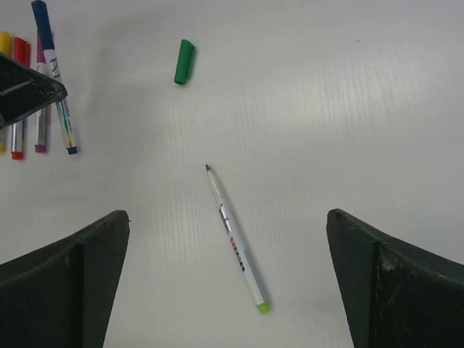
Which direction in the camera image, right or left, would you advise sending the gripper so it ends up farther from the purple cap at (40, 46)?
A: left
B: right
-> B
Scanning the photo bottom row first and moving up, which gets encountered earlier, the green cap at (264, 308) or the purple cap at (40, 46)?
A: the green cap
B: the purple cap
-> A
Would pushing the green cap at (264, 308) to the right, as seen from the camera, move it toward the purple cap at (40, 46)?
A: no
B: yes
-> A
Counting pixel columns from the left edge, does the yellow cap at (4, 37) come before the middle column?
A: yes
B: no
-> A
Which way, left or right, should the view swing so the shot moves off the yellow cap at (4, 37) and onto the green cap at (264, 308)?
A: left
B: right
-> B
Sweeping upward from the bottom border of the picture, would the green cap at (264, 308) be reached before the yellow cap at (4, 37)?
A: no
B: yes
-> B
